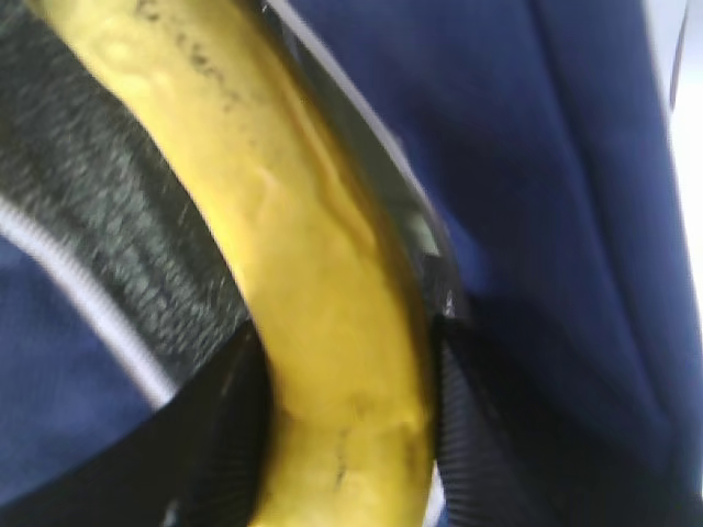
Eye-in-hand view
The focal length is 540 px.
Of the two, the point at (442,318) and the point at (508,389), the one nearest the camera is the point at (508,389).
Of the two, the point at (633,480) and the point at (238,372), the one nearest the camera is the point at (633,480).
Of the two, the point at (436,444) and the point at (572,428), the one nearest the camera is the point at (572,428).
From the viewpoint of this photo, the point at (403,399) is 3.7 inches away.
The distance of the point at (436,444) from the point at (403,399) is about 0.9 inches.
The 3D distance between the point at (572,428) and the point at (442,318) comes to 1.7 inches.
